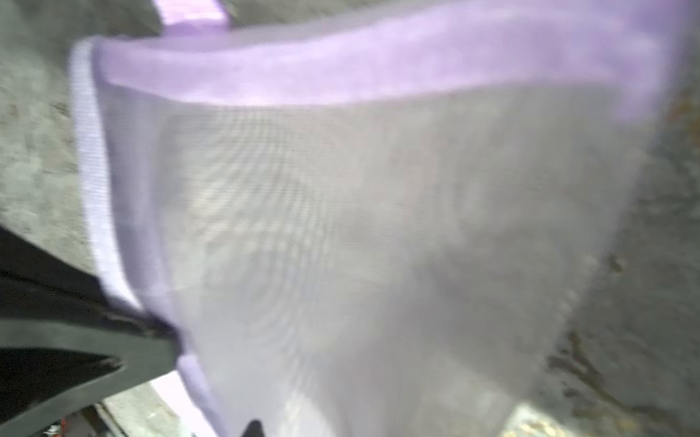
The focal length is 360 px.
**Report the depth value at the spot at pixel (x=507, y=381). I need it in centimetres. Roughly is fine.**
about 11 centimetres

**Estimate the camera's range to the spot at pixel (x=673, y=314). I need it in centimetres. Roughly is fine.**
about 9 centimetres

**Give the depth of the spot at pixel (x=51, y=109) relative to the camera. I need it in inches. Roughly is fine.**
about 9 inches

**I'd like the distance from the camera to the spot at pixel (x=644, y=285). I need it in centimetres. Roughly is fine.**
about 9 centimetres

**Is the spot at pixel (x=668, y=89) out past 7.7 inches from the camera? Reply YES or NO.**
NO

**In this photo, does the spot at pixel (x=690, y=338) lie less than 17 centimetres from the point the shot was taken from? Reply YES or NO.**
YES

